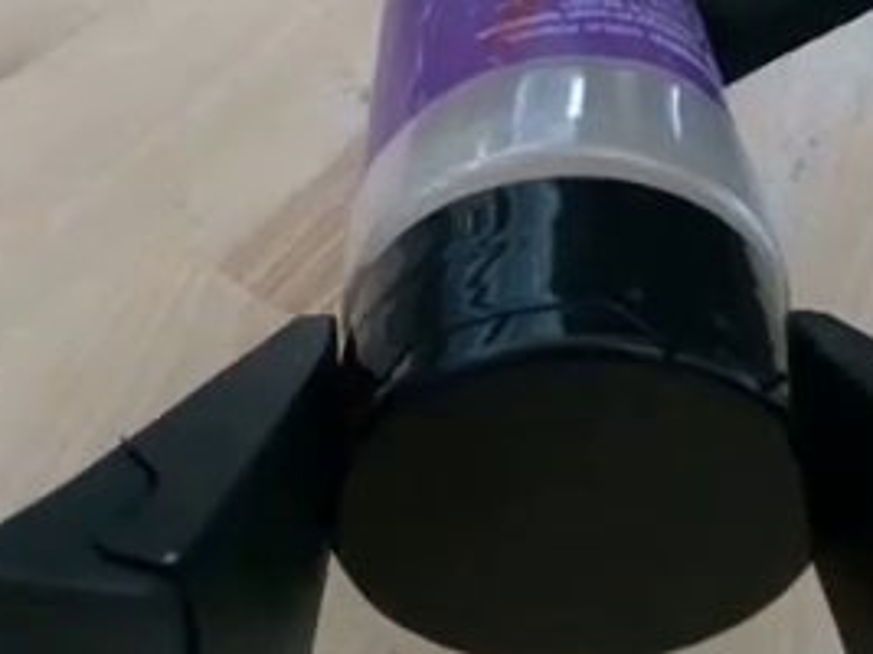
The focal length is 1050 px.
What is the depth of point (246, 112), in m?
0.239
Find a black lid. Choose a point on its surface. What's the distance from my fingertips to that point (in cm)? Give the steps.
Where the fingertips would meet: at (554, 354), depth ≈ 10.9 cm
Black lid: at (567, 531), depth ≈ 8.7 cm
Forward = object depth - fingertip depth = 8.7 - 10.9 = -2.2 cm
Right of the fingertips ≈ -0.1 cm
Down from the fingertips ≈ 1.1 cm
Distance = √(forward² + right² + down²) = √((-2.2)² + (-0.1)² + 1.1²) = 2.5 cm
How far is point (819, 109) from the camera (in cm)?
29.7
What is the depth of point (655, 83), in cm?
10.7
